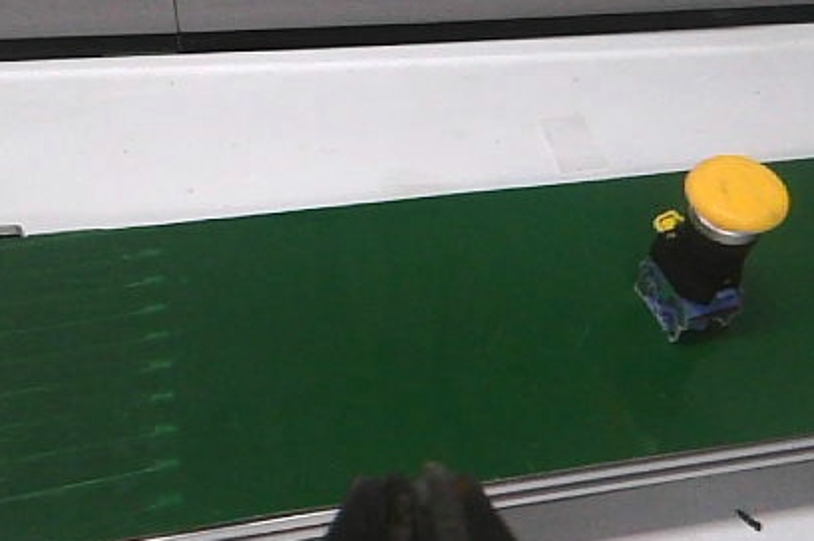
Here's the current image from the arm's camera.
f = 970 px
In this image, is the yellow button seen at 735,193 narrower than 7 cm? Reply YES or NO.
YES
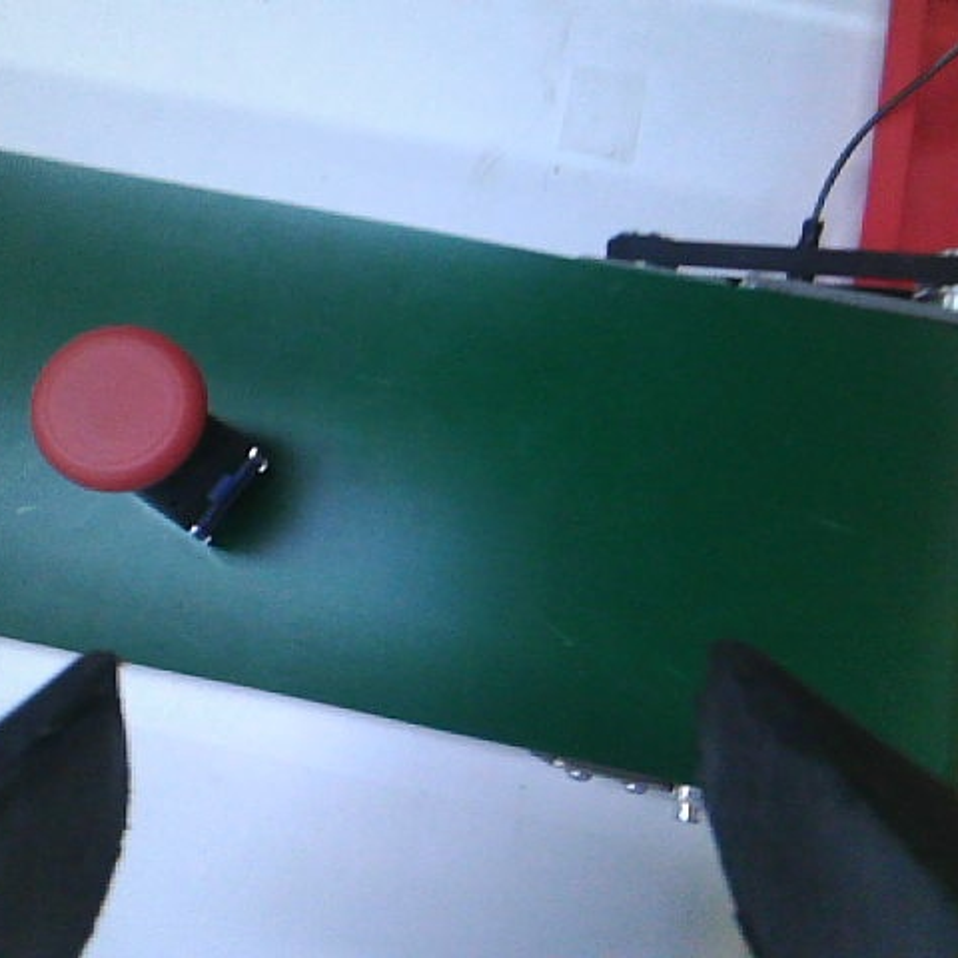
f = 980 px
In this image, is the red button seen at 120,398 narrower than 2.3 cm? Reply YES or NO.
NO
